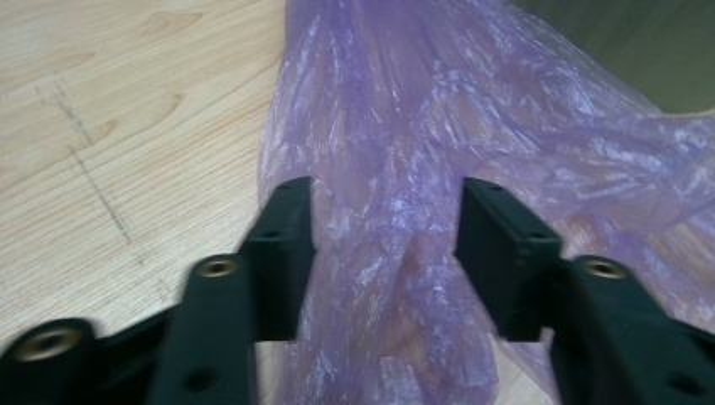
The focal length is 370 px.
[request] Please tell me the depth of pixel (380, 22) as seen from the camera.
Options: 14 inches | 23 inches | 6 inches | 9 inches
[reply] 9 inches
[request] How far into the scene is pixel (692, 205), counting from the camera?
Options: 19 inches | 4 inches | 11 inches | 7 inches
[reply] 7 inches
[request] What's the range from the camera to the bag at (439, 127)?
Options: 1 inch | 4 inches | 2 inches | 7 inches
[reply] 7 inches
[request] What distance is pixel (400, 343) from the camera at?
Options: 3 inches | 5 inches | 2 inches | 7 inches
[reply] 5 inches
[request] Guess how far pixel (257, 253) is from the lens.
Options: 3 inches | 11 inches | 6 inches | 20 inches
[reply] 3 inches
